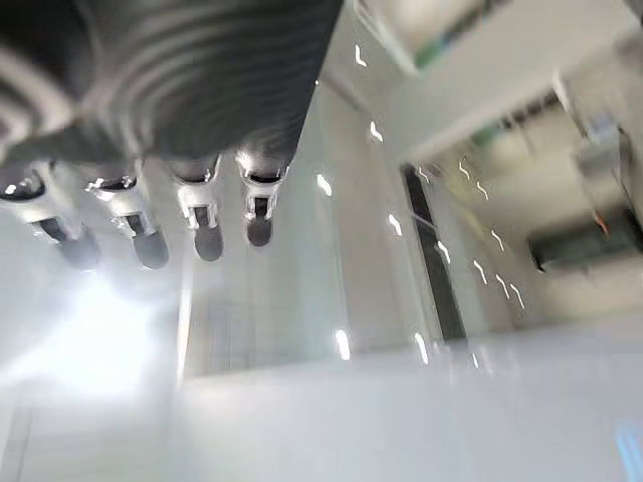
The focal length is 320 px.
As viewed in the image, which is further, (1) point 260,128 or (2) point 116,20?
(1) point 260,128

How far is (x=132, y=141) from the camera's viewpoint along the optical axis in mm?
46

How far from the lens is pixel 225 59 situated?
4.3 cm

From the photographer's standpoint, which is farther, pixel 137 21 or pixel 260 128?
pixel 260 128

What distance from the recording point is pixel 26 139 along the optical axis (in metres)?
0.04

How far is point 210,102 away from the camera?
0.156 feet

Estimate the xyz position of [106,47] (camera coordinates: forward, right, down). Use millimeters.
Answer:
(37, -23, -24)

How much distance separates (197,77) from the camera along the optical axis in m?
0.04

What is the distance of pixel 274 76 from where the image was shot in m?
0.05

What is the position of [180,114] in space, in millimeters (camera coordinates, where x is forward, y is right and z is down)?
(47, -19, -21)

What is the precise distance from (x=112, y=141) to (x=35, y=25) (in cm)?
1.6

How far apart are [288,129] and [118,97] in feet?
0.09

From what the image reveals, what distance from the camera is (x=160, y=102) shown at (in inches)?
1.72

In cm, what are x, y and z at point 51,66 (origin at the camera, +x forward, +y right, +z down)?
(3.6, -2.9, -2.2)

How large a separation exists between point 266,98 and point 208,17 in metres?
0.01

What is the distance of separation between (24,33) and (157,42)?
1.9 cm

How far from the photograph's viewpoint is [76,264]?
12.0 cm

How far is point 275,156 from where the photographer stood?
68 mm

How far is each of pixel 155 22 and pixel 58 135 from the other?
19 millimetres
